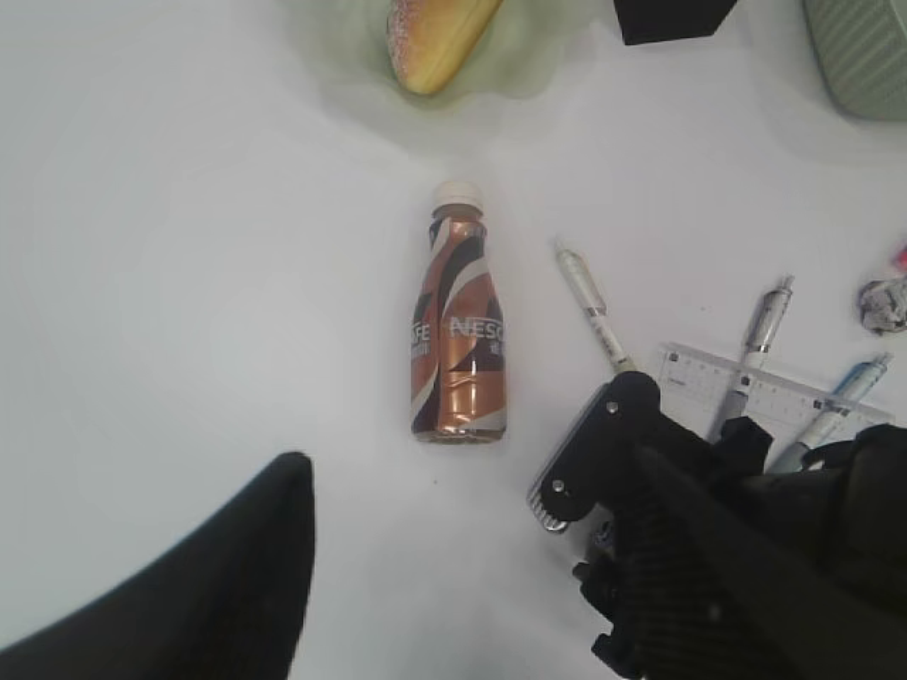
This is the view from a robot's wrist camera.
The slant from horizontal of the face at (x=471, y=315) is 14 deg.
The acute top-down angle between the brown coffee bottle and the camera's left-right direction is 89 deg.
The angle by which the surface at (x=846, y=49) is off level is 84 deg.
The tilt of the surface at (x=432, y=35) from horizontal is 24 deg.
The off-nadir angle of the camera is 12 deg.
